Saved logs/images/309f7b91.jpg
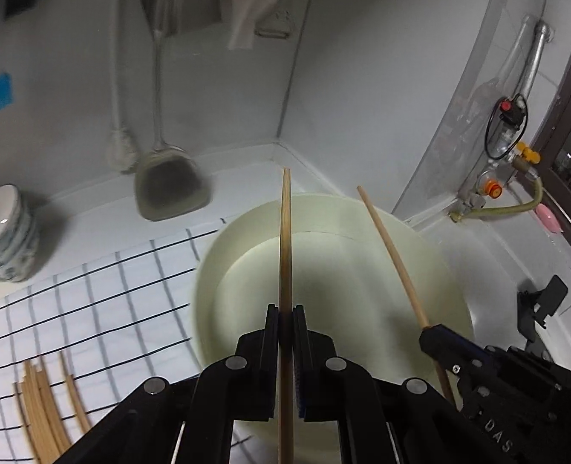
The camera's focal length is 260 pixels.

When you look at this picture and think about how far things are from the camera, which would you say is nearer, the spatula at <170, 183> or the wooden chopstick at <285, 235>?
Comparing the spatula at <170, 183> and the wooden chopstick at <285, 235>, the smaller distance from the camera belongs to the wooden chopstick.
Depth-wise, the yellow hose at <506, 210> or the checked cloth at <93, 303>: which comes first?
Between the yellow hose at <506, 210> and the checked cloth at <93, 303>, the one that comes first in depth is the checked cloth.
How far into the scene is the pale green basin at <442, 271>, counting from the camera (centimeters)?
Seen from the camera, the pale green basin at <442, 271> lies at a depth of 27.5cm.
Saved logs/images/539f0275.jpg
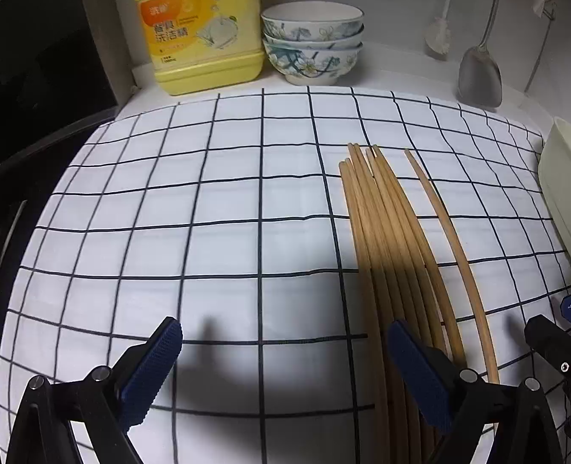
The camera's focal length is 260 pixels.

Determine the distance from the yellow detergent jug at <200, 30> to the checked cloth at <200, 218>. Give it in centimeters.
The segment joining the yellow detergent jug at <200, 30> and the checked cloth at <200, 218> has a length of 22.0cm.
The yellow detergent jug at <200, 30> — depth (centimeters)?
From the viewpoint of this photo, the yellow detergent jug at <200, 30> is 21.3cm away.
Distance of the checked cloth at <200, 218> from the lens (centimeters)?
The z-distance from the camera to the checked cloth at <200, 218> is 17.1cm.
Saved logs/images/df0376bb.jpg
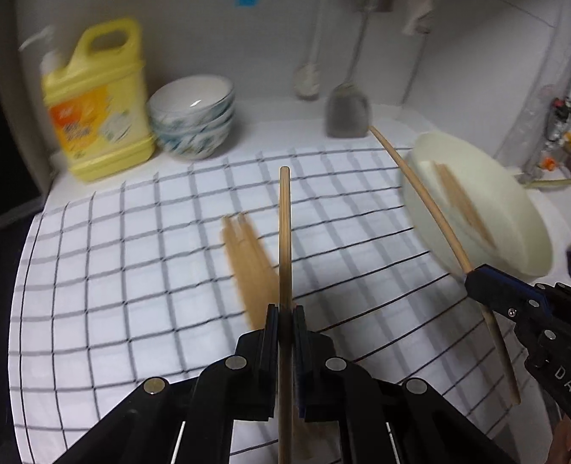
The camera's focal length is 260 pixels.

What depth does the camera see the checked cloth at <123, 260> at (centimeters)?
The depth of the checked cloth at <123, 260> is 23.8cm.
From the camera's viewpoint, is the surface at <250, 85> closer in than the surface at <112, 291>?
No.
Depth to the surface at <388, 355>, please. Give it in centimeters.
The surface at <388, 355> sits 21.2cm from the camera.
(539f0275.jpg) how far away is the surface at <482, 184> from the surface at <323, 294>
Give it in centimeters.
The distance from the surface at <323, 294> to the surface at <482, 184> is 19.1cm.
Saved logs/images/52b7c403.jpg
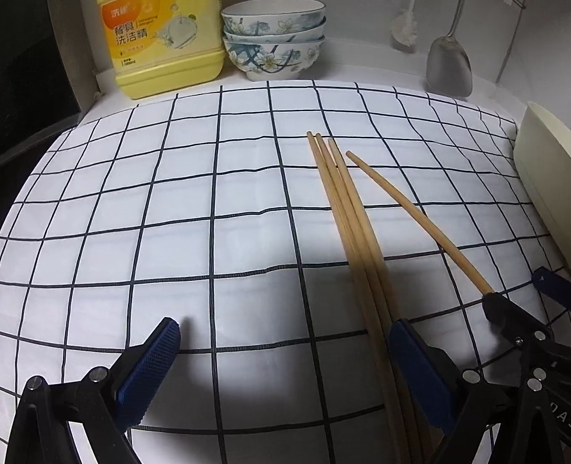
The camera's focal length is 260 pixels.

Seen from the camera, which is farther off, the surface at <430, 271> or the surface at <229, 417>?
When the surface at <430, 271> and the surface at <229, 417> are compared by camera distance, the farther is the surface at <430, 271>.
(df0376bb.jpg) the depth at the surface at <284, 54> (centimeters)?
The distance between the lens and the surface at <284, 54> is 36.7cm.
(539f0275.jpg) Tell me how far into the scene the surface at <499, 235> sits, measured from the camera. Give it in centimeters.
The range from the camera to the surface at <499, 235> is 16.2cm.
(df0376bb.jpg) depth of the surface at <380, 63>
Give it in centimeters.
The camera is separated from the surface at <380, 63> by 43.8cm.
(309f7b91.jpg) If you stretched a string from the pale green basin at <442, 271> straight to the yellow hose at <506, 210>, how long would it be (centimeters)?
Taking depth into account, the pale green basin at <442, 271> and the yellow hose at <506, 210> are 28.5cm apart.
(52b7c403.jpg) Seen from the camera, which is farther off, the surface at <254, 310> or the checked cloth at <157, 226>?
For the surface at <254, 310> versus the checked cloth at <157, 226>, the deeper object is the checked cloth at <157, 226>.
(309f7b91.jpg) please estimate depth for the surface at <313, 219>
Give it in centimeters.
From the look of it, the surface at <313, 219> is 32.6cm from the camera.
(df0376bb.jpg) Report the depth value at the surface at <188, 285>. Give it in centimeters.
The depth of the surface at <188, 285> is 23.4cm.
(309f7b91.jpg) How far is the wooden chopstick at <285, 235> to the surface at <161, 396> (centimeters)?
In the real scene, the wooden chopstick at <285, 235> and the surface at <161, 396> are separated by 11.3cm, point to point.
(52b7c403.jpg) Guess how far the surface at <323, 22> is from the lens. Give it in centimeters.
The distance from the camera to the surface at <323, 22> is 21.6cm.
